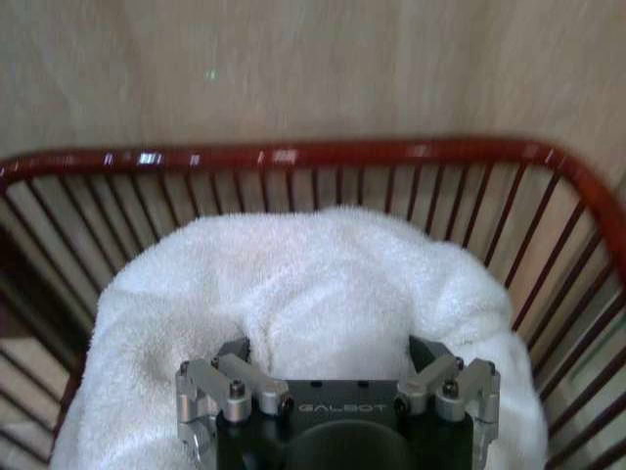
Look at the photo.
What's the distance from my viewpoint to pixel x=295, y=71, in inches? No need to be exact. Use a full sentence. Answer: From the viewpoint of this photo, pixel x=295, y=71 is 9 inches away.
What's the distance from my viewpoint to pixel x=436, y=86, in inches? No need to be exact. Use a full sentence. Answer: From the viewpoint of this photo, pixel x=436, y=86 is 9 inches away.
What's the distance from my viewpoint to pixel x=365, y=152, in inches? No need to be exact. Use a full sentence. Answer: From the viewpoint of this photo, pixel x=365, y=152 is 9 inches away.
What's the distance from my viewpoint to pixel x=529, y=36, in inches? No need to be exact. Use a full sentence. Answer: From the viewpoint of this photo, pixel x=529, y=36 is 9 inches away.
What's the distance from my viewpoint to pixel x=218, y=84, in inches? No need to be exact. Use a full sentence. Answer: From the viewpoint of this photo, pixel x=218, y=84 is 9 inches away.
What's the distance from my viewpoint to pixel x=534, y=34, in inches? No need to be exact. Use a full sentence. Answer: From the viewpoint of this photo, pixel x=534, y=34 is 9 inches away.
